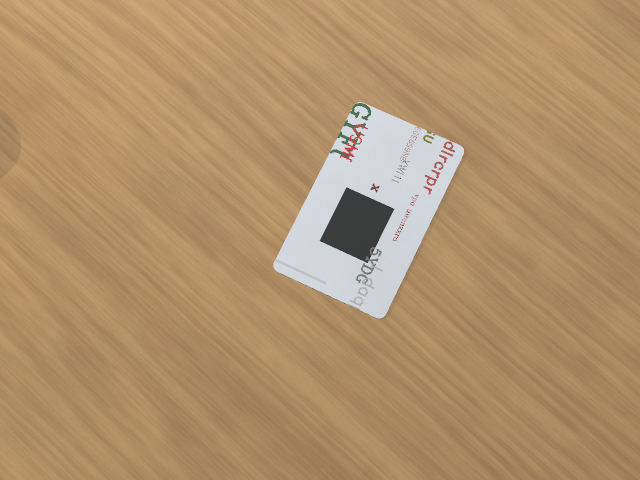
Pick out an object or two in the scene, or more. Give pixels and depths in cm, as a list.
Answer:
- card (369, 210): 58.5 cm

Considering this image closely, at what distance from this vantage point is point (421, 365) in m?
0.57

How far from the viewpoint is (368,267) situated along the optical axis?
0.58 m

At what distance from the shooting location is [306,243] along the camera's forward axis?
58.3 cm

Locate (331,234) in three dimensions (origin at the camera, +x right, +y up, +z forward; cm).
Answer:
(0.5, 0.2, 58.3)

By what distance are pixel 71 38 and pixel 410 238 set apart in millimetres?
183

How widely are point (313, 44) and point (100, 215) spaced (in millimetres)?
123

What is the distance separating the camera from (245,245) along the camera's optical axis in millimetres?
585

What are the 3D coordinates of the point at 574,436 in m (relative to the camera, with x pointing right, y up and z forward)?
(0.106, -0.082, 0.555)

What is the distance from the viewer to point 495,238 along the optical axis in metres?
0.58

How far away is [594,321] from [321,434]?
0.12 m

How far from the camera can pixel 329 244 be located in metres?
0.58

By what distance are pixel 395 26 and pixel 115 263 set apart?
0.543ft

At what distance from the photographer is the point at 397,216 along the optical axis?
22.96 inches

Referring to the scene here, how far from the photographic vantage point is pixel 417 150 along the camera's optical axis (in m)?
0.59
